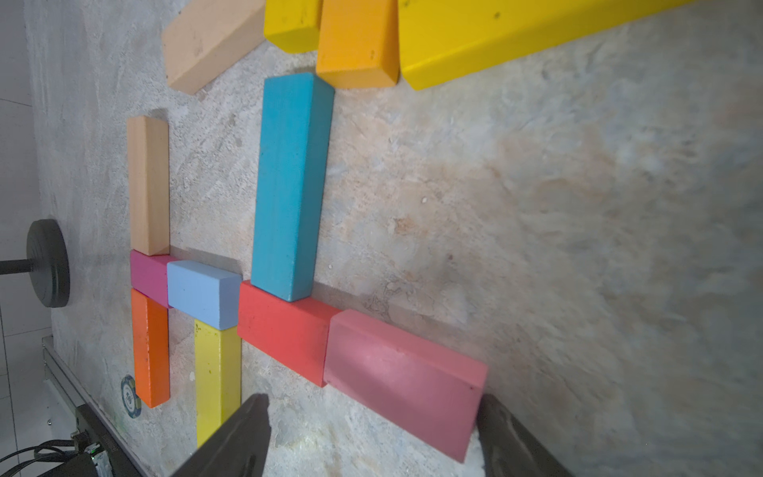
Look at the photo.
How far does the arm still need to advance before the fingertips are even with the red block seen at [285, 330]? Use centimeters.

Depth-wise, along the approach, the red block seen at [285, 330] lies in front of the fingers by 3.4 cm.

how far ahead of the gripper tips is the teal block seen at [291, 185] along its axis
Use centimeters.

The approach-axis offset between the TCP and the teal block seen at [291, 185] is 5.3 cm.

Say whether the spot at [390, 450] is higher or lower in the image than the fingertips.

In the image, the spot at [390, 450] appears lower than the fingertips.

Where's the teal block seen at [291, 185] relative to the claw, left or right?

Horizontally, the teal block seen at [291, 185] is offset from the gripper to the left.

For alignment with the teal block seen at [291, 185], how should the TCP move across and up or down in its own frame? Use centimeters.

The sideways and vertical offset from the gripper's axis to the teal block seen at [291, 185] is 3.5 cm to the left and 6.0 cm up.

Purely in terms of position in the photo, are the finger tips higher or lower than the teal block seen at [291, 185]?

The finger tips are lower in the photo.

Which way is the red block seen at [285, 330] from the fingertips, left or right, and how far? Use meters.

The left/right gap between the gripper fingers and the red block seen at [285, 330] measures 0.040 m to the left.

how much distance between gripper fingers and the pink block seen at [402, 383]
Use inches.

Measured at the fingertips, my distance to the pink block seen at [402, 383] is 0.5 in.

